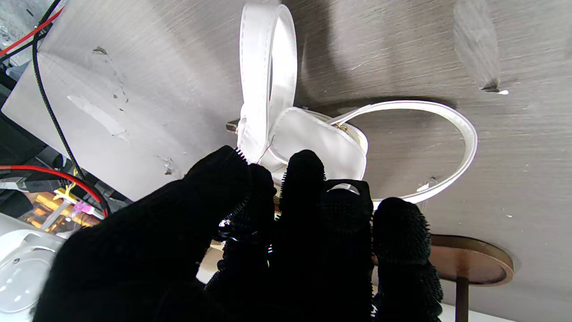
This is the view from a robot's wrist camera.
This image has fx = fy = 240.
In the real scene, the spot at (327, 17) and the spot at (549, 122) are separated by 157 mm, point to point.
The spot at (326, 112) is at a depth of 220 mm.
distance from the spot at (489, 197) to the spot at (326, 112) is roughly 170 mm
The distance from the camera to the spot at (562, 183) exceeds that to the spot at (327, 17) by 25 mm.
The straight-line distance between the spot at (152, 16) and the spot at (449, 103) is 249 mm.
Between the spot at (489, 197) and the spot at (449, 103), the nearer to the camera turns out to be the spot at (449, 103).
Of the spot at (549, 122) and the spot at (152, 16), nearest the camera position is the spot at (549, 122).
